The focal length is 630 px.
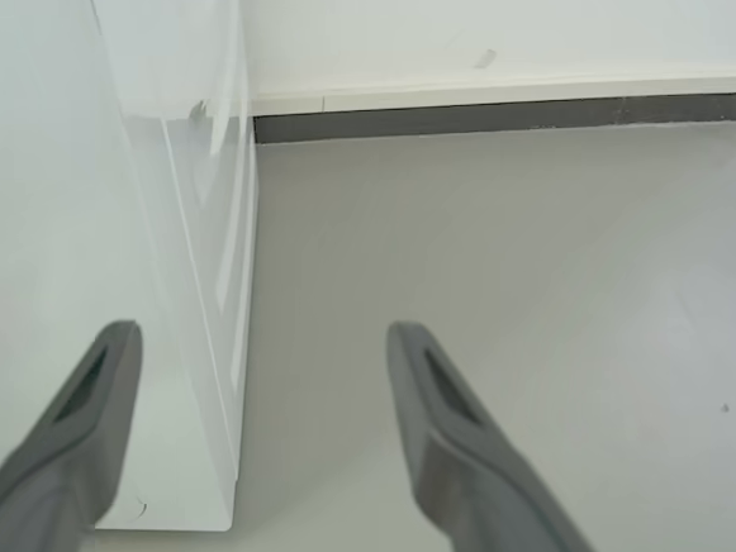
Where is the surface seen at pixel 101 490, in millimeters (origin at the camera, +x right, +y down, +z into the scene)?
(-37, 30, 82)

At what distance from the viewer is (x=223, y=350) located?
42.4cm

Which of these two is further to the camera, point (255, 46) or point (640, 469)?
point (255, 46)

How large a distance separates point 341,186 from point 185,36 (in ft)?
1.612

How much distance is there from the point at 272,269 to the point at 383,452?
262mm

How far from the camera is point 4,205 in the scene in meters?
0.234

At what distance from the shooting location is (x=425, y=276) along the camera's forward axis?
717 mm

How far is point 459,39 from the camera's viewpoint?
828 mm

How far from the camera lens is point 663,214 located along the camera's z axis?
798mm

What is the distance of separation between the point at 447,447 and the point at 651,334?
0.637 meters

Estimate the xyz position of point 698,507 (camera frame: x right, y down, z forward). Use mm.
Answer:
(259, 184, 538)

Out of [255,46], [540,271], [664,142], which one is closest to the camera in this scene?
[540,271]

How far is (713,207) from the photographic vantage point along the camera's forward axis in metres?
0.809

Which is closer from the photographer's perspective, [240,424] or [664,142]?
[240,424]

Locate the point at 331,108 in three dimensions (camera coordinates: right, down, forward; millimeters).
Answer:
(-53, -229, 870)

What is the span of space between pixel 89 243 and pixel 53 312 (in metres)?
0.052

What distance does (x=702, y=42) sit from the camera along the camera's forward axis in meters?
0.854

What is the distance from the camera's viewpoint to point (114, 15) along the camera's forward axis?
20.9cm

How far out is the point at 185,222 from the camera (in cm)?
31.5

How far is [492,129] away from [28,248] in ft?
2.495

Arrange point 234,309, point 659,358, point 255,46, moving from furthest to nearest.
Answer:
point 255,46
point 659,358
point 234,309
